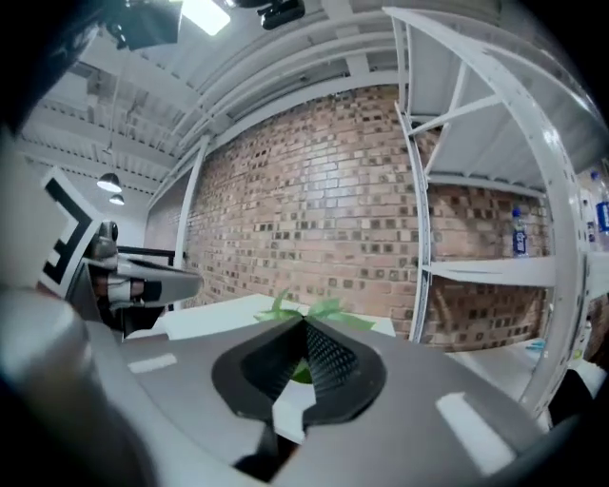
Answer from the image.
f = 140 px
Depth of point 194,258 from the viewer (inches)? 54.3 in
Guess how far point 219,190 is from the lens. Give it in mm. 1298 mm
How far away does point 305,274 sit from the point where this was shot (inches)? 30.6 in
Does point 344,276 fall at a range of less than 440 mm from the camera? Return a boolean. false
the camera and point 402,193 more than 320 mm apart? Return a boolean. true
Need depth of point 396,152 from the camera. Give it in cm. 63.2 cm
